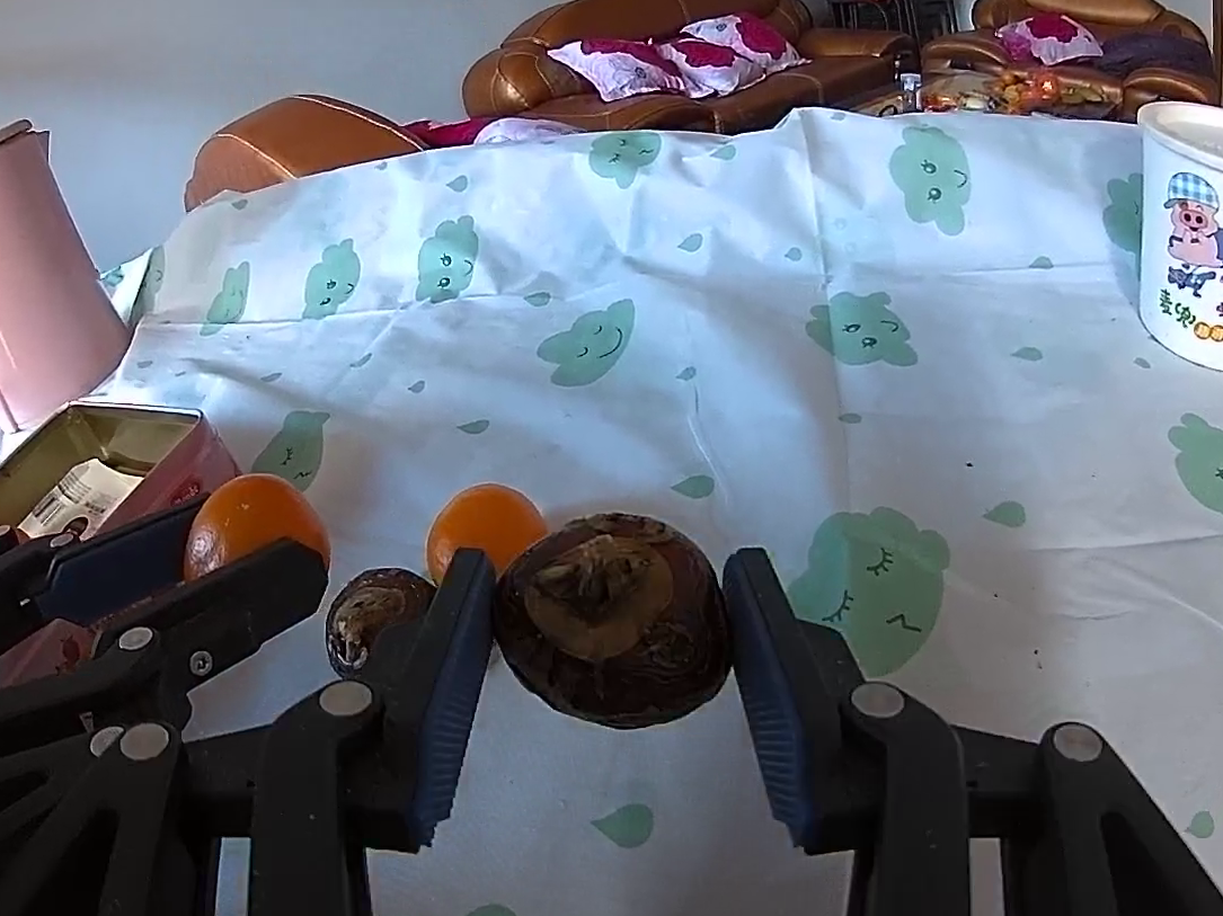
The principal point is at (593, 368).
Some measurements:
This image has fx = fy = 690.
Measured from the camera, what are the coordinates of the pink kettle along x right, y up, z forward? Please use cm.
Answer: [-41.6, 3.8, 38.5]
